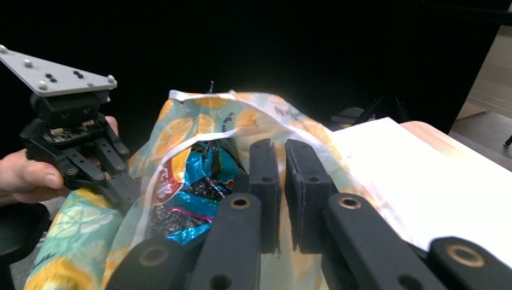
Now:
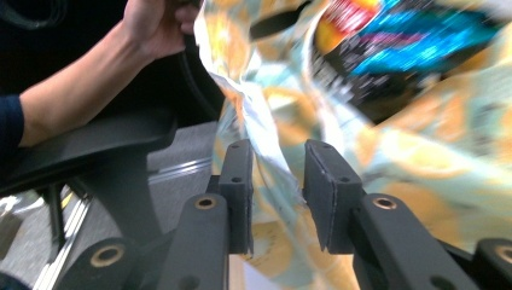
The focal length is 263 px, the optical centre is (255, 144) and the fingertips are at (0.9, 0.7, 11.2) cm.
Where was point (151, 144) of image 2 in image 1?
[13, 253]
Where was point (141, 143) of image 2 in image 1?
[3, 254]
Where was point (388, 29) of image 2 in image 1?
[187, 205]
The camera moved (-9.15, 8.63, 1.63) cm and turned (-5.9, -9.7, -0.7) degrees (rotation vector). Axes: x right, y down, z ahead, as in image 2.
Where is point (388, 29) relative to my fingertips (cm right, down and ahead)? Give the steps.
In image 1: (187, 205)
Lens distortion: small
With the camera's turn undone = (187, 205) rotated by (5.9, 9.7, 0.7) degrees = (233, 175)
Parallax in x = 233 - 388 = -155 px
Pixels from centre = 233 - 255 = -22 px
Depth = (focal length × move right - pixels from centre × move ahead) / parallax = (263 × (-9.15) - (-22) × 1.63) / (-155) = (-2406.45 - (-35.86)) / (-155) = -2370.59 / (-155) = 15.3 cm
Right of the camera = (x - centre x) × depth / focal length = (388 - 255) × 15.3 / 263 = 7.7 cm
Down from the camera = (y - centre y) × depth / focal length = (29 - 144) × 15.3 / 263 = -6.7 cm
From the fingertips = (right, down, depth) - fingertips = (7.7, -6.7, 15.3) - (0.9, 0.7, 11.2) = (6.8, -7.4, 4.1) cm
Between the fingers? no
